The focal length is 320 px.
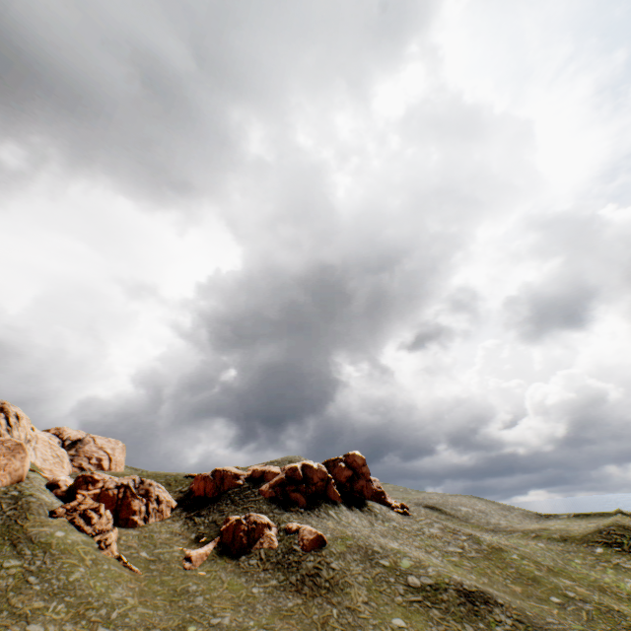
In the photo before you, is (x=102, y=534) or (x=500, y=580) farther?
(x=500, y=580)

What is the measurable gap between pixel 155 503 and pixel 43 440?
34701 mm

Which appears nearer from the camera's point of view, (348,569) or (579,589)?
(348,569)

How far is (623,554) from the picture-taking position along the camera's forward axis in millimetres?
42531

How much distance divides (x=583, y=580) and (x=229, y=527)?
40.9 meters

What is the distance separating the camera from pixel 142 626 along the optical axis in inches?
886

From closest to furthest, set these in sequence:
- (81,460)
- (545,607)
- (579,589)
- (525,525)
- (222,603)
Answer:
1. (222,603)
2. (545,607)
3. (579,589)
4. (525,525)
5. (81,460)

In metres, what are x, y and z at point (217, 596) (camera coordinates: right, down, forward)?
(-8.48, 24.33, 27.27)

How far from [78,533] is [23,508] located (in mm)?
6311

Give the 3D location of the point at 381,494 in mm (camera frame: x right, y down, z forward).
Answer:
(11222, 30628, 54000)

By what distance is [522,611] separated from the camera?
28297 mm

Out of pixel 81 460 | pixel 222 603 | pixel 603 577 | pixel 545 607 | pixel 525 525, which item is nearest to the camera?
pixel 222 603

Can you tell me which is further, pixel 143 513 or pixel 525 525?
pixel 525 525

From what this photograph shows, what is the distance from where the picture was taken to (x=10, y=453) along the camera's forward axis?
3625 cm

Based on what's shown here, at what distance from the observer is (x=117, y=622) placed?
2228 centimetres

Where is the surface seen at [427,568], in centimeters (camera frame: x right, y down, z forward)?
(1175, 2655, 3312)

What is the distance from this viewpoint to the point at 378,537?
39.3 m

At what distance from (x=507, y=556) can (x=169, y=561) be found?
40.2 meters

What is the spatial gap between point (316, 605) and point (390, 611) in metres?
6.35

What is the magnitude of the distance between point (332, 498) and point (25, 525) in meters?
33.9

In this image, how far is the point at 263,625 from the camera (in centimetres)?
2428

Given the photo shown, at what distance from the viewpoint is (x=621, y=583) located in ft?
118

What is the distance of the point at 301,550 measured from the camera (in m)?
33.2
